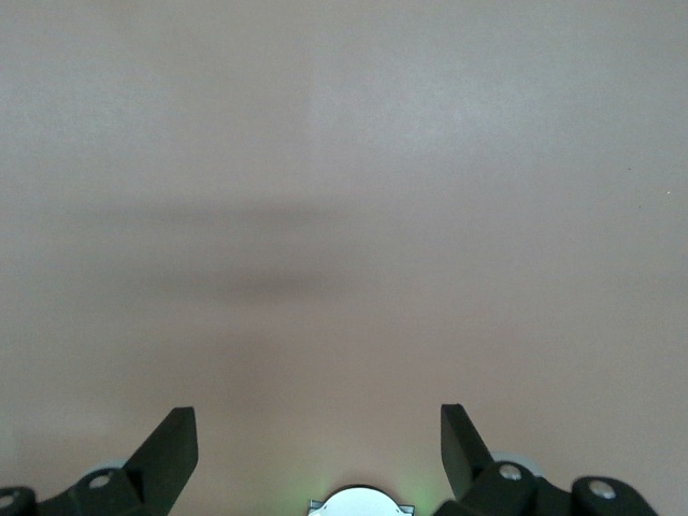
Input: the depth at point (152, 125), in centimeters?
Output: 58 centimeters.
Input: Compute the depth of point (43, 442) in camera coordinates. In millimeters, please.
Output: 731 millimeters.
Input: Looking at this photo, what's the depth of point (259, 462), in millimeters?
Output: 718 millimeters.
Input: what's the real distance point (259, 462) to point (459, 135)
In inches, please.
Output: 25 inches.
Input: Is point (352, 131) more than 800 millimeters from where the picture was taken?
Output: No.
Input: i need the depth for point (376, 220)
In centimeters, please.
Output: 60 centimeters.
